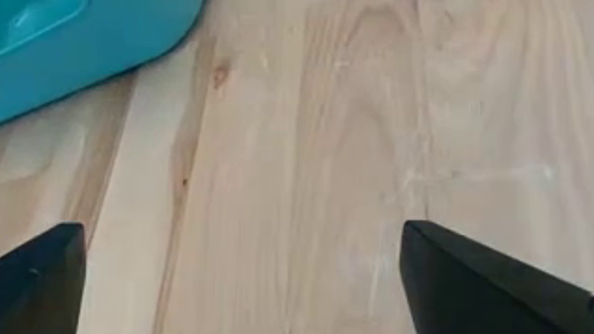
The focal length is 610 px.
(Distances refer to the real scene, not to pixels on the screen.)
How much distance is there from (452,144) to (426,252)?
0.10 metres

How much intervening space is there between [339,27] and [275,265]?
0.10 m

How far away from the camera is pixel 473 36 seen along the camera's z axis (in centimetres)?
21.6

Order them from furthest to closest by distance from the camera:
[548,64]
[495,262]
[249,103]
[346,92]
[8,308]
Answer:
[249,103] > [346,92] > [548,64] > [495,262] > [8,308]

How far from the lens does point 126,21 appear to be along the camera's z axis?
0.27m

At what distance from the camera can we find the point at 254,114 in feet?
0.80

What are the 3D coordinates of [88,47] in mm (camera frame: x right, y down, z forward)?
(-102, -59, 283)

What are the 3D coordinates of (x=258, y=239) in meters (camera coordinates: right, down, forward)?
(-0.014, 0.025, 0.208)

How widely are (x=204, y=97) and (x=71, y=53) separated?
0.251ft

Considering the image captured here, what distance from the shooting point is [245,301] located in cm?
19.7

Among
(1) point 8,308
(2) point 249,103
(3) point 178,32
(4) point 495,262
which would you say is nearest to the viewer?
(1) point 8,308

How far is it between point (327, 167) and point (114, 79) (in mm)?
154

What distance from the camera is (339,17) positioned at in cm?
25.4

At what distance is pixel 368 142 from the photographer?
0.689 feet

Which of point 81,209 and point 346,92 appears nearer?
point 346,92

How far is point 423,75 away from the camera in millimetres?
216

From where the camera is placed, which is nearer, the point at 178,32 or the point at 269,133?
the point at 269,133

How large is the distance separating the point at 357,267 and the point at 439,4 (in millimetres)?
106

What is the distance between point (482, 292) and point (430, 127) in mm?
120

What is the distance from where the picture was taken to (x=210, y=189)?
0.23 meters

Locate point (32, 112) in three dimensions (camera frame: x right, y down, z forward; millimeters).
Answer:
(-155, -32, 336)

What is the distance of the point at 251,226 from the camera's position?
0.21 meters

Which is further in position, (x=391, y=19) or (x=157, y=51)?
(x=157, y=51)
